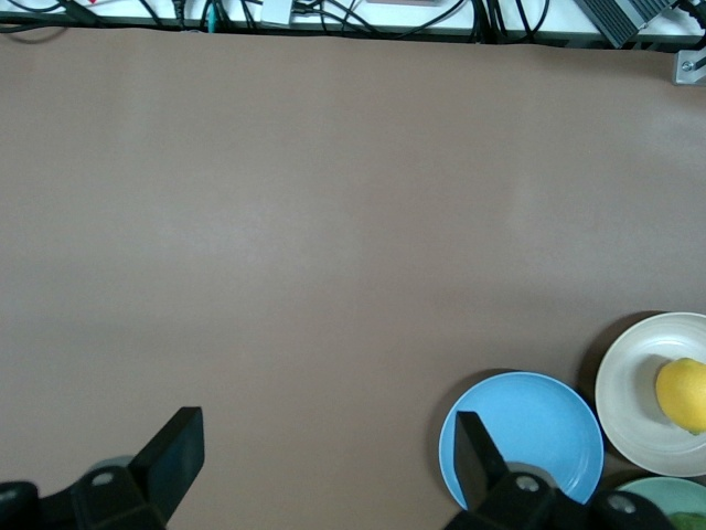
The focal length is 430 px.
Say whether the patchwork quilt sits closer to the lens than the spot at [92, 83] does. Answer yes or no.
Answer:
no patchwork quilt in this image
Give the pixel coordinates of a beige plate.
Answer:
[629, 388]
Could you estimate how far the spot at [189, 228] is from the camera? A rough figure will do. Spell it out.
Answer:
fifty-six centimetres
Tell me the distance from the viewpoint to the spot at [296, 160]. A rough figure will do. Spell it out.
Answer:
fifty-six centimetres
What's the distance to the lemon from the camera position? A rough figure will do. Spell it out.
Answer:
forty-seven centimetres
